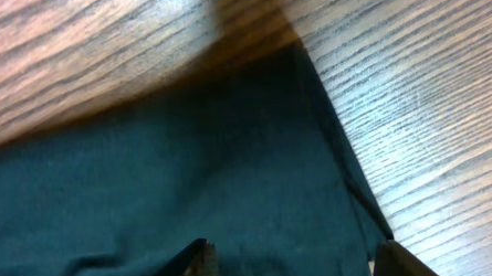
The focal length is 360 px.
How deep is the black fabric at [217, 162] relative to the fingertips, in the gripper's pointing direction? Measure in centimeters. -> 7.1 centimeters
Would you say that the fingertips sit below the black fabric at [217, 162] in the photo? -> yes
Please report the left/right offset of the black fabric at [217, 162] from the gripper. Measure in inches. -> left by 1.4 inches
